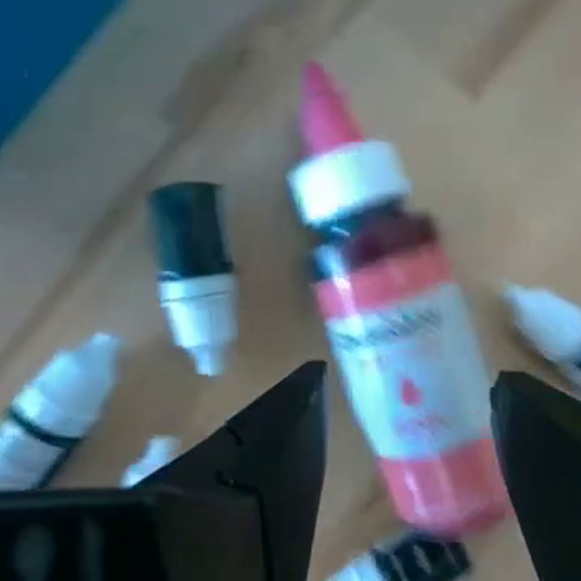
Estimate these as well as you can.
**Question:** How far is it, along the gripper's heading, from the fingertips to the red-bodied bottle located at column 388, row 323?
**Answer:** 1.2 inches

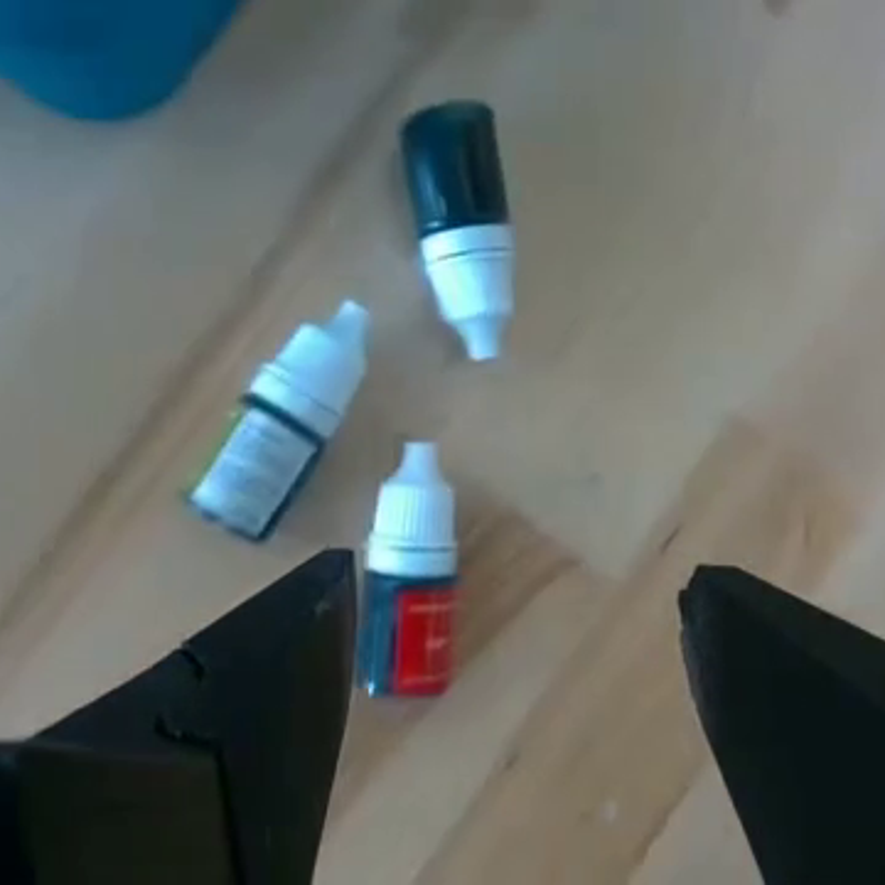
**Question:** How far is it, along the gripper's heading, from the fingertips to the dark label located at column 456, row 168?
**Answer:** 2.9 inches

